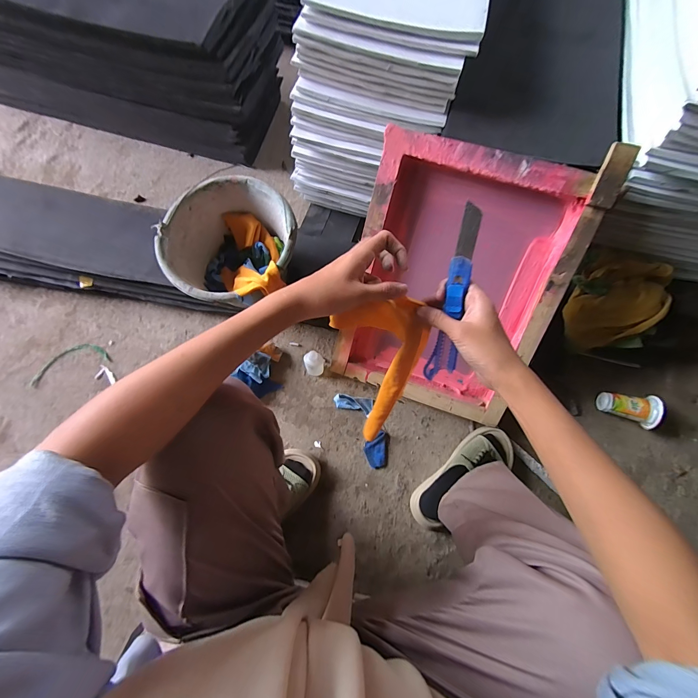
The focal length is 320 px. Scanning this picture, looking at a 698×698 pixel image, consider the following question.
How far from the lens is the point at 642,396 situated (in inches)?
27.98

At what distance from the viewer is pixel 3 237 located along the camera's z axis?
72.8cm

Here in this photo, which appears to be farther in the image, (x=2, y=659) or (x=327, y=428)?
(x=327, y=428)

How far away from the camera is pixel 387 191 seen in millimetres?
569

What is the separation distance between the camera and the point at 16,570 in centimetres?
16.7

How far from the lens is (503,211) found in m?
0.576

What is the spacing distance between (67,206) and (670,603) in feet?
3.709

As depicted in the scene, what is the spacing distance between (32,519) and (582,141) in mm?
825

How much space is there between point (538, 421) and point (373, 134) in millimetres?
637

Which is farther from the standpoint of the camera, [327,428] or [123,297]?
[123,297]

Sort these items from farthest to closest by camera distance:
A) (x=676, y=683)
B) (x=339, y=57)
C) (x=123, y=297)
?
(x=123, y=297), (x=339, y=57), (x=676, y=683)

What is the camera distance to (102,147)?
3.055ft

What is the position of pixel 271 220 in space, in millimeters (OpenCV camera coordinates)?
(-159, -264, 655)

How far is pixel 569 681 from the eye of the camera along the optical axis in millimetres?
230

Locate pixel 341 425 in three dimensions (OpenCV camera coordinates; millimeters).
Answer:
(-16, 167, 694)

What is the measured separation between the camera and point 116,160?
3.000 ft

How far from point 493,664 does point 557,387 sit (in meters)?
0.605

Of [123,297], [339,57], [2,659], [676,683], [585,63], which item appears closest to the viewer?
[2,659]

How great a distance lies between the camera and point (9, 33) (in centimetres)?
73.8

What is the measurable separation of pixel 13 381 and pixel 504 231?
3.510ft

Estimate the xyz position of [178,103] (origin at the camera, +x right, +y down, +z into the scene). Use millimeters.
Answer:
(-424, -609, 794)

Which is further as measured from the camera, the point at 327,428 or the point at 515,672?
the point at 327,428

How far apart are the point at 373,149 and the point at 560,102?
0.347 m
